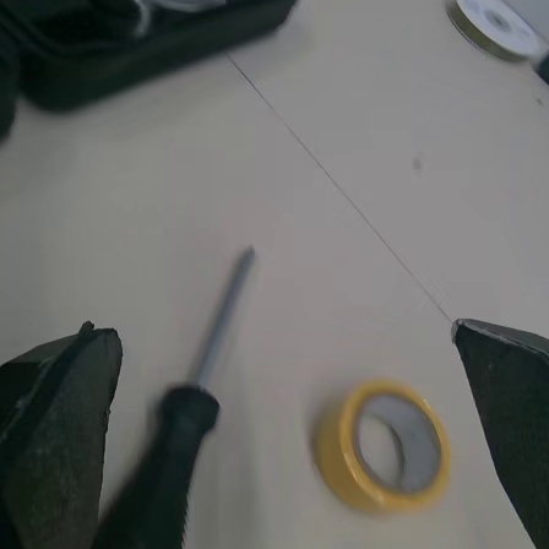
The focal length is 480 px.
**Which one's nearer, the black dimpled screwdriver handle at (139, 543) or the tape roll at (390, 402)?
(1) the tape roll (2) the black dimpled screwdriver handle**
2

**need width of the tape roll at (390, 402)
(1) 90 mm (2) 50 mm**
2

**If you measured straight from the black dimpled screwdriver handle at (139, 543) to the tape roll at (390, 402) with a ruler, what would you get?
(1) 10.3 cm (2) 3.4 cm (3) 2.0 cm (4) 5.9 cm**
1

